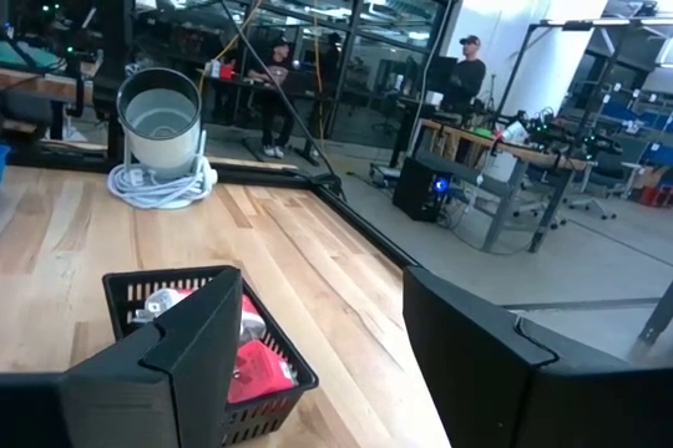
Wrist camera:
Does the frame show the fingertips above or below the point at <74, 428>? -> above
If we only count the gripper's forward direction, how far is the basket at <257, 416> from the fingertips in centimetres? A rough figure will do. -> 10
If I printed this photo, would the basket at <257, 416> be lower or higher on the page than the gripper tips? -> lower
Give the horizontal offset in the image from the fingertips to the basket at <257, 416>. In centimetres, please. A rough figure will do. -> left 3
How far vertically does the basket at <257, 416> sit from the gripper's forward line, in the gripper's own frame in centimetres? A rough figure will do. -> down 15
